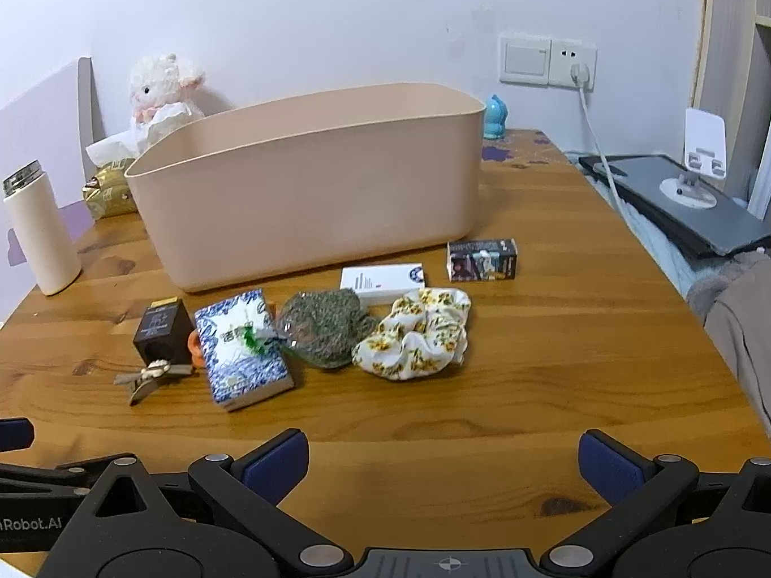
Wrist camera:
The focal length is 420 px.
**Coming at the floral scrunchie from the same side as the blue-white tissue pack: is that the right or left in the camera image?**
Left

**Suppose one were moved onto the camera's line of sight to the other, both keeping their distances. Which of the blue-white tissue pack or the plush lamb would be blocked?**
The plush lamb

**Suppose someone pokes the dark cube box @ (164,329) so it slides right in the picture; does it go away from the centre or toward the centre of the frame?**
Toward the centre

**If the screen darkens row by row starting at the bottom, which of the floral scrunchie or the blue figurine goes dark first?**
The floral scrunchie

